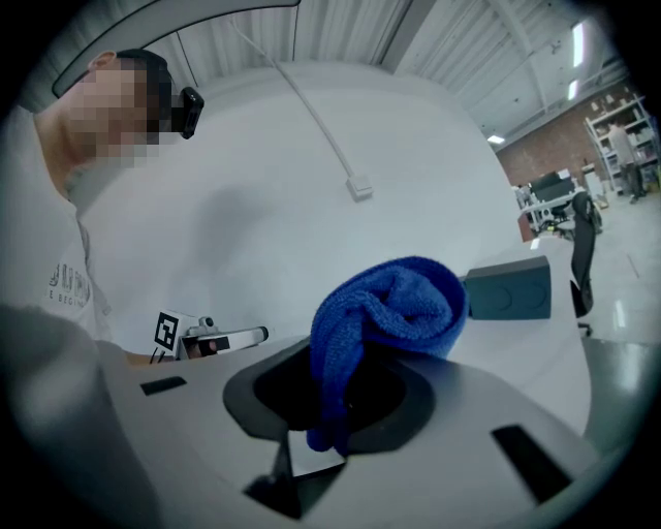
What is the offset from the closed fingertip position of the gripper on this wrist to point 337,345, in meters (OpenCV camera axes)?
(0.010, -0.012, -0.034)

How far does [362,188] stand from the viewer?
555mm

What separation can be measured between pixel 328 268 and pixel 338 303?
0.473 m

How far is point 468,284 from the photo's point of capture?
368mm

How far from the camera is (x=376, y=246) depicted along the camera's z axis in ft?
1.952

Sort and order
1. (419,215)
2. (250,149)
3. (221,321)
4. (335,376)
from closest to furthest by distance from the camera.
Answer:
(335,376) → (221,321) → (250,149) → (419,215)

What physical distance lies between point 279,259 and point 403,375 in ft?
1.713

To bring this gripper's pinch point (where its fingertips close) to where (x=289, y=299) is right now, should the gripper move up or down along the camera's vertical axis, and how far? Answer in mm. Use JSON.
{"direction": "down", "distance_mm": 73}

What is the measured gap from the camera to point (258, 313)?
19.53 inches

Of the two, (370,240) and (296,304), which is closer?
(296,304)

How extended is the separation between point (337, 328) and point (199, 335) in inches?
9.32

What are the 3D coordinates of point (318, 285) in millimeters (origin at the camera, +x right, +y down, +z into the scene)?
(-47, 81, 543)

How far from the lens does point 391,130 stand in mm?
673

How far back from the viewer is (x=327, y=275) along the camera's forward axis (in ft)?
1.811

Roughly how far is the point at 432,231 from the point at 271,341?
0.822 m

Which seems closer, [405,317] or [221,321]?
[405,317]

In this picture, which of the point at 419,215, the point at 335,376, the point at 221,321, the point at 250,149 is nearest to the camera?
the point at 335,376

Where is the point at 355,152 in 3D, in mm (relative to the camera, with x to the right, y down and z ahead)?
(107, -497, 614)

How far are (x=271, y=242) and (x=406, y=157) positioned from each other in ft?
2.534

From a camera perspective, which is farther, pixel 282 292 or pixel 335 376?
pixel 282 292

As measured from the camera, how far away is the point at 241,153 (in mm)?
519

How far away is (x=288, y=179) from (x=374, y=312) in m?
0.618

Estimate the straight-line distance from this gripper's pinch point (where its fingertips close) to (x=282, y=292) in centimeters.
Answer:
44.6

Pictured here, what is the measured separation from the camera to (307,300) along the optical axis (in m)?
0.532

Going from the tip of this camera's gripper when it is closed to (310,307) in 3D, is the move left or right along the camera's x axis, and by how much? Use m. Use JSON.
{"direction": "left", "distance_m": 0.069}

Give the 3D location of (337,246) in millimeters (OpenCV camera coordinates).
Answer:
(19, -60, 566)

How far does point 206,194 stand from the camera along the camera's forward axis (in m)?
0.483
